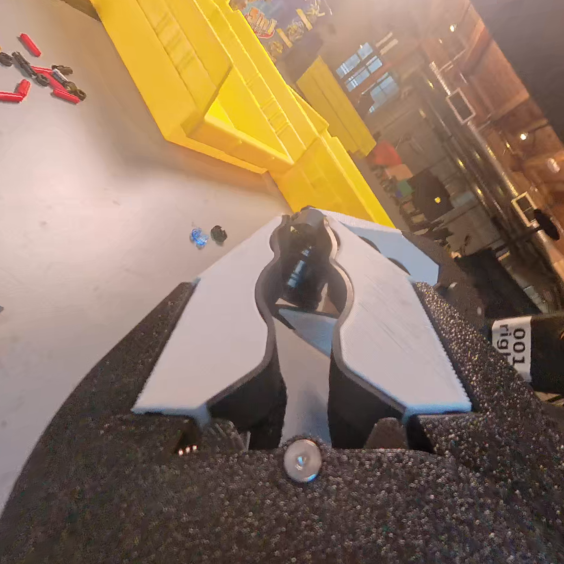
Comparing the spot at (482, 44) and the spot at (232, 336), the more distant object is the spot at (482, 44).
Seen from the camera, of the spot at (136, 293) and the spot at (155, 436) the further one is the spot at (136, 293).
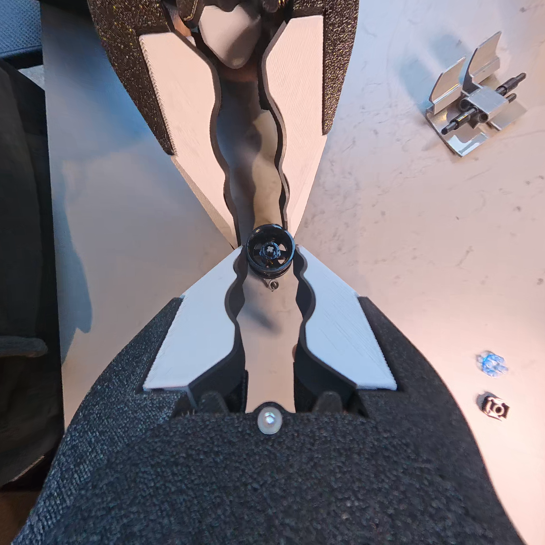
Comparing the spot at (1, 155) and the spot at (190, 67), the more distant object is the spot at (1, 155).
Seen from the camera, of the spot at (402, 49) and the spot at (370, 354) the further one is the spot at (402, 49).
